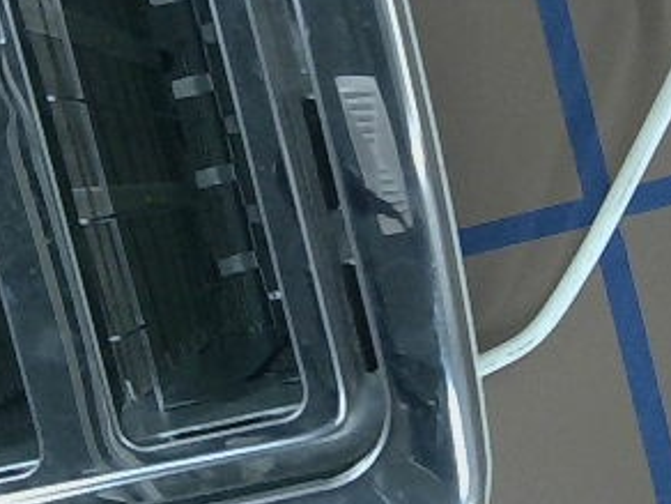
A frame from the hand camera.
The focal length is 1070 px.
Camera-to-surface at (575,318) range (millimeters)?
384 millimetres

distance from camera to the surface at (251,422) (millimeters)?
208 millimetres

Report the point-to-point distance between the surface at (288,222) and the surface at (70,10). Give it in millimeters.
83 millimetres

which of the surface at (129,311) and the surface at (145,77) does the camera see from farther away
The surface at (145,77)

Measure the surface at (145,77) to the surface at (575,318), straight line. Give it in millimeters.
174 millimetres

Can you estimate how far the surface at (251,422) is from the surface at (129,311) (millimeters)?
45 millimetres

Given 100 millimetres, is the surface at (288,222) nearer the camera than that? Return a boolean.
False

